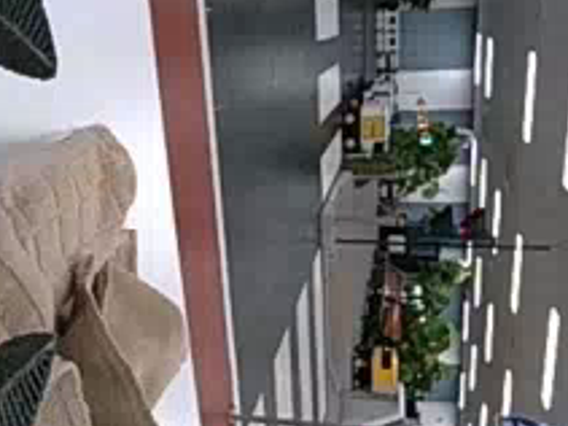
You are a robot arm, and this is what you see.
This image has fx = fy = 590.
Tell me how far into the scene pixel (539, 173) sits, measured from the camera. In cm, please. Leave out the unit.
747.6

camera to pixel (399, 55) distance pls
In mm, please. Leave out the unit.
13981

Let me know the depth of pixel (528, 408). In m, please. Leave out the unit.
7.730

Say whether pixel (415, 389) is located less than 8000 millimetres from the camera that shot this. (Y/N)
N

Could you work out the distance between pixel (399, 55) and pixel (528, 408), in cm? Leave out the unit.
893.3

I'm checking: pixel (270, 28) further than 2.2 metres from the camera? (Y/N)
Y

